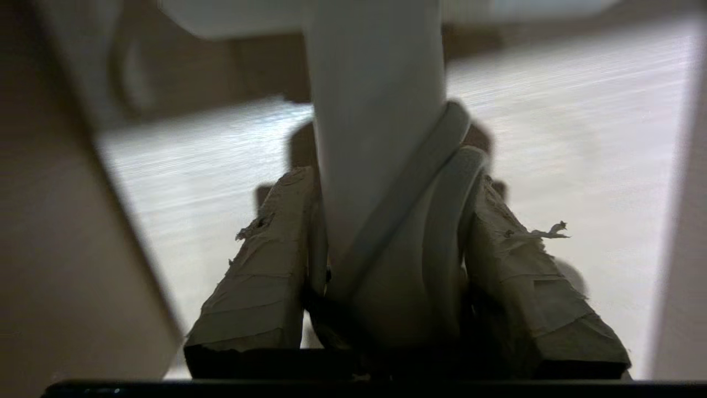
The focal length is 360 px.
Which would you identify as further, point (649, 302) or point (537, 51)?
point (649, 302)

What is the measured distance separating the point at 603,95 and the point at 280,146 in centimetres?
12.8

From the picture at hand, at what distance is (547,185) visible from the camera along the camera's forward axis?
0.478 ft

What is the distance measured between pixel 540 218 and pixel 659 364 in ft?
0.36

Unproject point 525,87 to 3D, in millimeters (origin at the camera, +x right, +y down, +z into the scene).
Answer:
(64, -42, 132)

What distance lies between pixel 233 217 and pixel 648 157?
0.583ft

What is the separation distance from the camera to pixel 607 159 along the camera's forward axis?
0.14 m

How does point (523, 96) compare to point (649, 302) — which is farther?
point (649, 302)

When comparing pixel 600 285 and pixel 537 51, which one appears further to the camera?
pixel 600 285

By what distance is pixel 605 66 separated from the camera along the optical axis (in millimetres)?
130

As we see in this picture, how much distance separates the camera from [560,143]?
0.457 ft

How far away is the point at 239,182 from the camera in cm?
15.4

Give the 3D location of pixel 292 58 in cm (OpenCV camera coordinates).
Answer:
(-2.4, -5.4, 13.6)

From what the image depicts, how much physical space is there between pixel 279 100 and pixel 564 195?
0.12 metres

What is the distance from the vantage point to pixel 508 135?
0.451 feet

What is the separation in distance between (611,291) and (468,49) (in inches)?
5.23

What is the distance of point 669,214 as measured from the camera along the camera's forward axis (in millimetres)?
152

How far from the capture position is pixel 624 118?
137mm

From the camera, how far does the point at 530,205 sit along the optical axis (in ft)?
0.49

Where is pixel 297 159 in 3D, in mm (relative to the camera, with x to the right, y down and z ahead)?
(-24, -17, 148)
